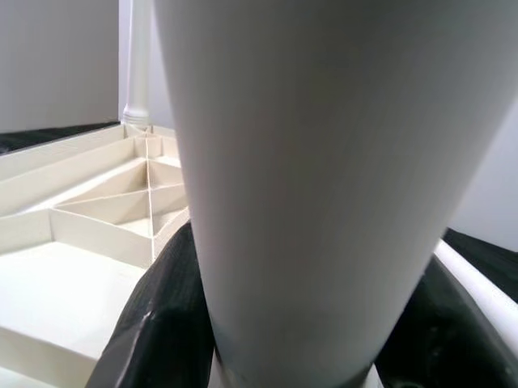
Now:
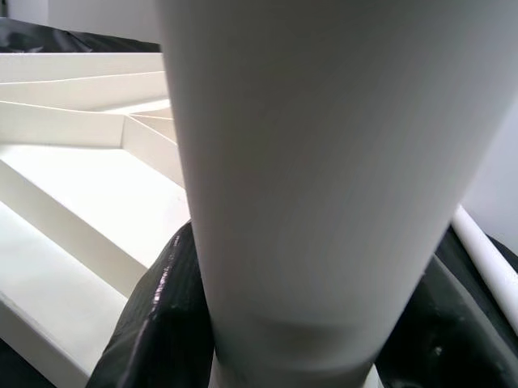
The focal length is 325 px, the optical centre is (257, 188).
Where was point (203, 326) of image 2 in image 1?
on the gripper
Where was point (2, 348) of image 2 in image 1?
out of view
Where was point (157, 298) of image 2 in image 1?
on the gripper
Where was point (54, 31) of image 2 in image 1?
out of view
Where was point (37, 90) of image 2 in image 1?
out of view
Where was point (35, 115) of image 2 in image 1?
out of view
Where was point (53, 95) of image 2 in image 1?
out of view
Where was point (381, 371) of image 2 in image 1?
on the gripper
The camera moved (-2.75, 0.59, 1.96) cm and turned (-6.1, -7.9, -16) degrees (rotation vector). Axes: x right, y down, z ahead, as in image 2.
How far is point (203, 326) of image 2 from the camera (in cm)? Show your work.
Match in image 1: it moves with the camera, so can't triangulate
Depth: about 6.0 cm
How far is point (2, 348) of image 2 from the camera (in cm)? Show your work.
Match in image 1: out of view, so can't triangulate
Depth: about 12.2 cm
